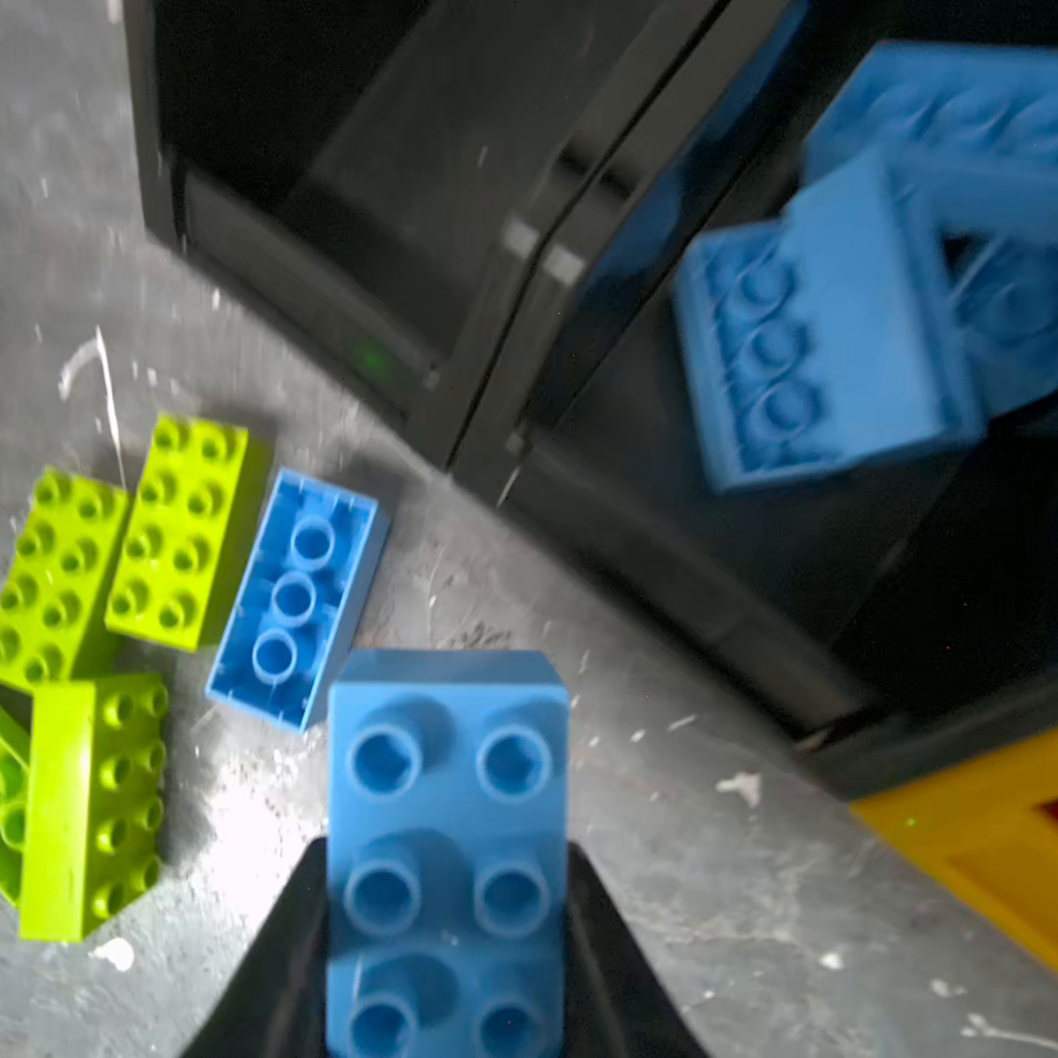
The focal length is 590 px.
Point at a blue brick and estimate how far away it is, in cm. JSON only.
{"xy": [449, 725], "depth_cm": 8.0}
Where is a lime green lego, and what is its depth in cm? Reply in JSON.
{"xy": [208, 465], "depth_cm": 18.1}
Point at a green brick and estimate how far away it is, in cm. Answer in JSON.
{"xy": [96, 743], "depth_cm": 16.8}
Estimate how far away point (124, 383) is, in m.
0.212
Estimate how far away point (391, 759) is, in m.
0.081
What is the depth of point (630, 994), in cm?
6.0
